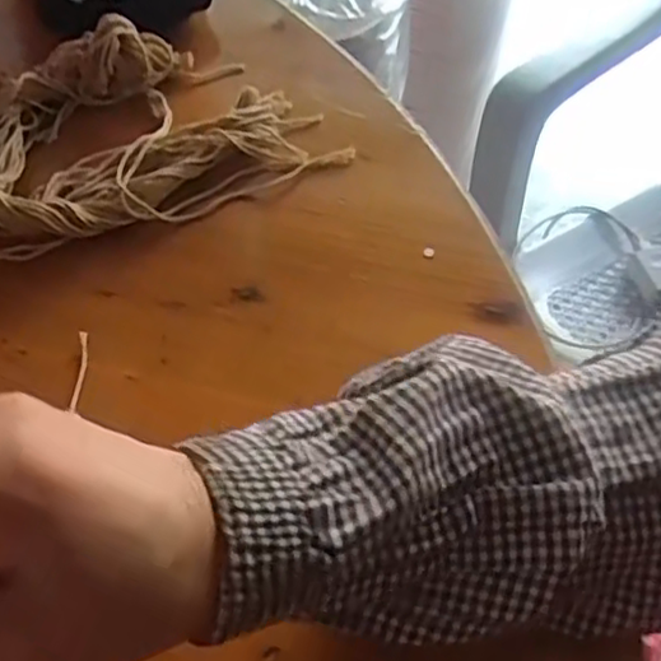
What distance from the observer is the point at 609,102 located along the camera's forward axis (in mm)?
1256

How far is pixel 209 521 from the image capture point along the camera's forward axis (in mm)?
216

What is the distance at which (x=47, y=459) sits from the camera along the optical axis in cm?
18.7

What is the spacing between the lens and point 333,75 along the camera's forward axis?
500 millimetres

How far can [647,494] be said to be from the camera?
273 millimetres

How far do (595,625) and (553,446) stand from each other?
72 millimetres

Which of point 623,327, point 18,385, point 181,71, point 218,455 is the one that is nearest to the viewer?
point 218,455

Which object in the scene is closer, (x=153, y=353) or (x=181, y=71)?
(x=153, y=353)

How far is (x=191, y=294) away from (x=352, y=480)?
0.179 metres

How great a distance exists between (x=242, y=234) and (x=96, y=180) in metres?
0.085

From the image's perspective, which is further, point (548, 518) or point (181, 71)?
point (181, 71)

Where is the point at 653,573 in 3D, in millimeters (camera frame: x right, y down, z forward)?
(106, 80, 279)

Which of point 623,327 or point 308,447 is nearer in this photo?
point 308,447

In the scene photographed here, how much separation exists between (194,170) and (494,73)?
884 mm

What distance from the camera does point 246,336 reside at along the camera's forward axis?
379 mm

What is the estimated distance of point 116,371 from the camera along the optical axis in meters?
0.371

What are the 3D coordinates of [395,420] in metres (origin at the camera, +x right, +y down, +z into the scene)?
(0.019, 0.027, 0.247)

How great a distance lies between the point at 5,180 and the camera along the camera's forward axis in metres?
0.423

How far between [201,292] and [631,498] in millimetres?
213

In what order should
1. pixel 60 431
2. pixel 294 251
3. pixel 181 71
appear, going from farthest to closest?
pixel 181 71, pixel 294 251, pixel 60 431

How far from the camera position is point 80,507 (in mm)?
186

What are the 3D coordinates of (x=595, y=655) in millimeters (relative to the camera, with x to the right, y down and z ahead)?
(90, 110, 287)

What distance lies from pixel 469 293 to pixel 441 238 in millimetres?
35
